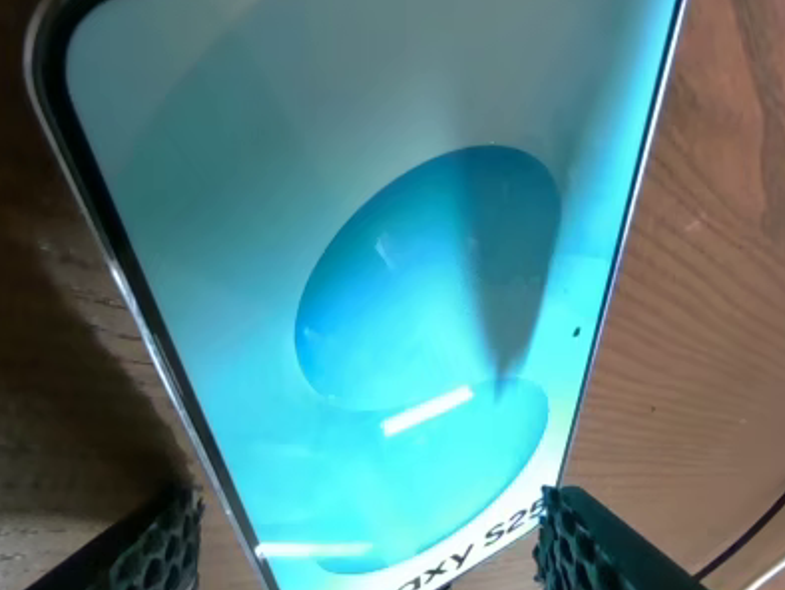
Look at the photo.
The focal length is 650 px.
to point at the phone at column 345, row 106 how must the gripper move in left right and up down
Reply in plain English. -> The lateral and vertical move bringing the gripper in line with the phone at column 345, row 106 is 0.001 meters left and 0.061 meters up.
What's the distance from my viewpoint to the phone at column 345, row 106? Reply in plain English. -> The scene depth at the phone at column 345, row 106 is 0.063 meters.
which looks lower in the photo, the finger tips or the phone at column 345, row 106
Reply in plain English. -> The finger tips are lower in the photo.
